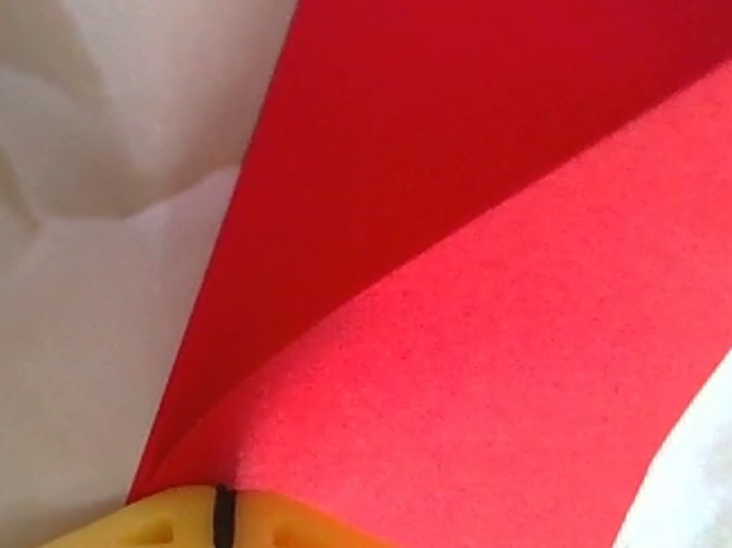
For this image, determine the depth of the spot at pixel (180, 185). [centimetres]
around 7.6 centimetres
What distance is the spot at pixel (515, 7) from the camera at? [centimetres]
around 9.3 centimetres
Find the distance between the spot at pixel (162, 425) and the camera. [centimetres]
around 8.5 centimetres
Which sits further from the lens, the spot at pixel (41, 293) or the spot at pixel (488, 86)?
the spot at pixel (488, 86)
Compare the spot at pixel (61, 7) with the spot at pixel (153, 396): which one is closer to the camera?
the spot at pixel (61, 7)
